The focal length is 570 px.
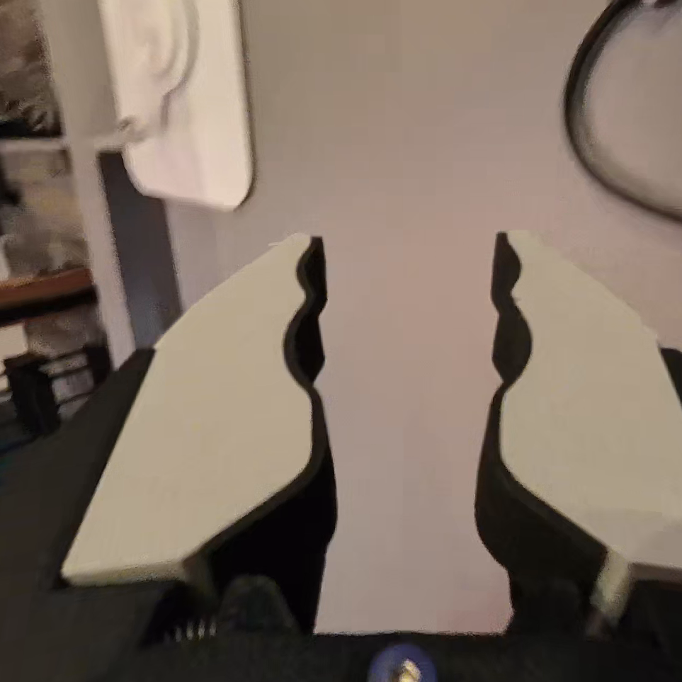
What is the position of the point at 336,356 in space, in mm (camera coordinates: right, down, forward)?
(1, 6, 337)

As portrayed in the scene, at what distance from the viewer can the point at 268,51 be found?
29.8cm

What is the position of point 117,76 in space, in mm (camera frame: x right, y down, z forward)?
(-160, -199, 425)

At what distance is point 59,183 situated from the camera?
8.913 feet

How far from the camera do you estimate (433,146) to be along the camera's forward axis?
236mm

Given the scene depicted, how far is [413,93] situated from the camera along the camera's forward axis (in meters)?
0.235

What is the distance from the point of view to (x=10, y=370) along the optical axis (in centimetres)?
235.7

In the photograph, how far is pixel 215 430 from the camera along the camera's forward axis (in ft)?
0.268

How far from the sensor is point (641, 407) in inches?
3.04

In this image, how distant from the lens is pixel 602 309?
3.74 inches

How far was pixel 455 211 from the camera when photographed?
0.238 meters
